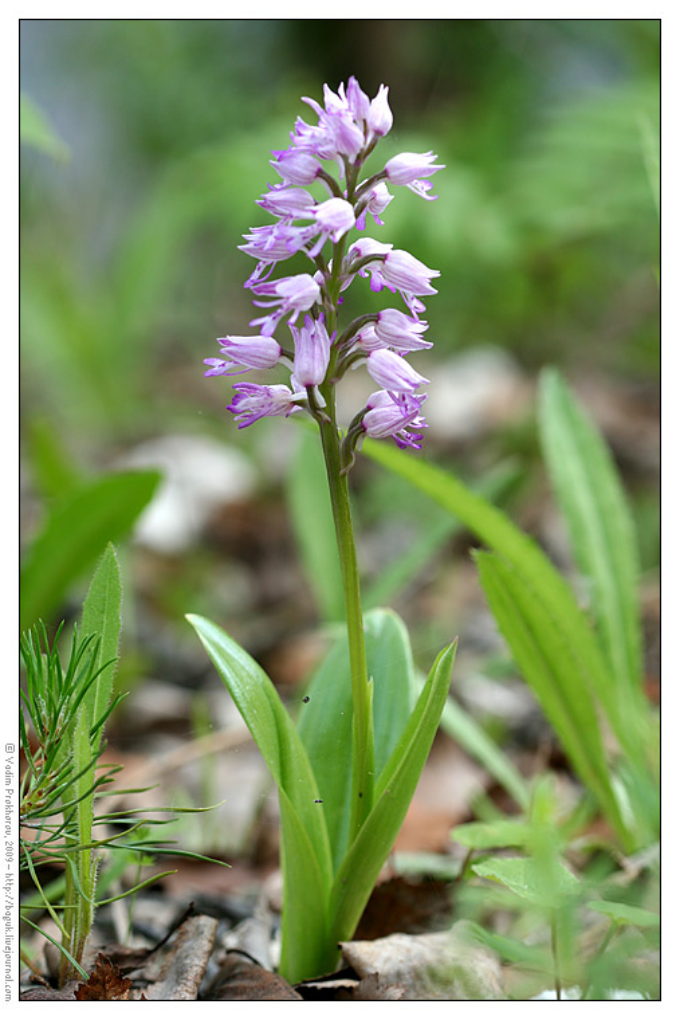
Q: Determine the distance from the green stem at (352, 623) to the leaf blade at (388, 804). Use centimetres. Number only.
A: 5.0
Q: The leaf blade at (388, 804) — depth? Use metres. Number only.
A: 0.324
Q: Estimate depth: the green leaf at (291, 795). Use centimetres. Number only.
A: 33.2
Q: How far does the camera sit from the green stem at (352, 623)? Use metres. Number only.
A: 0.325
